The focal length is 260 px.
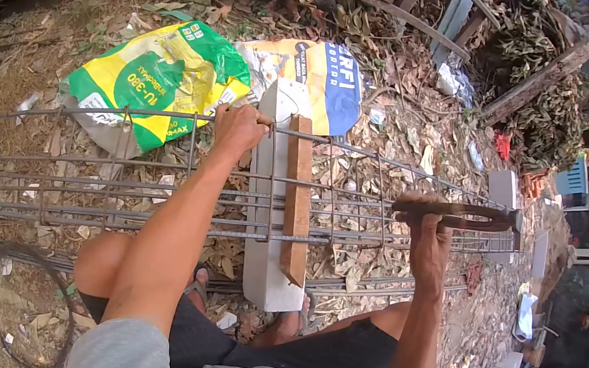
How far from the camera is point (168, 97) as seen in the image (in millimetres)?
632

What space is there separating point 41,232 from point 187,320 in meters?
0.544

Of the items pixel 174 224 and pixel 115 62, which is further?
pixel 115 62

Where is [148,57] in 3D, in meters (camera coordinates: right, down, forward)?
(-0.394, -0.386, 0.599)

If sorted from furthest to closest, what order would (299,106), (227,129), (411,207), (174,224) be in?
(299,106) > (227,129) > (411,207) > (174,224)

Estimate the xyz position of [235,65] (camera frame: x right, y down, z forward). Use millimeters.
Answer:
(-162, -364, 712)

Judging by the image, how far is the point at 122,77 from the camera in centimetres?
57.8

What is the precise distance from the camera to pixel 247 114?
45.4 cm

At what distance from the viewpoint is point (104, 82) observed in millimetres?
545

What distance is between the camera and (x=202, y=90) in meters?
0.681

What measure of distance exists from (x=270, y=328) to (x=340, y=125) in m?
0.706

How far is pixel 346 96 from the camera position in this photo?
90.6 centimetres

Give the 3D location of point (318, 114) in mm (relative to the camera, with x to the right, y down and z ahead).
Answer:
(86, -238, 874)

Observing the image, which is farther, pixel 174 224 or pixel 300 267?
pixel 300 267

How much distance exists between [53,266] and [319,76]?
3.400 feet

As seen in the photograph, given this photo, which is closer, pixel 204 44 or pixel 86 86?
pixel 86 86

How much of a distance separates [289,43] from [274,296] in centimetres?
81.1

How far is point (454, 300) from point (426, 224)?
113.2cm

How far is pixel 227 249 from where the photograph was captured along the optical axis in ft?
2.302

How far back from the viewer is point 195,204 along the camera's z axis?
0.330m

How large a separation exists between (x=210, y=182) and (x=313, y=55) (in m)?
0.693

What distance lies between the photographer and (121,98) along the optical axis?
57.9 centimetres

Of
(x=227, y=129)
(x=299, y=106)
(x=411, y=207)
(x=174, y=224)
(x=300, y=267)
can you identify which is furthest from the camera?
(x=299, y=106)
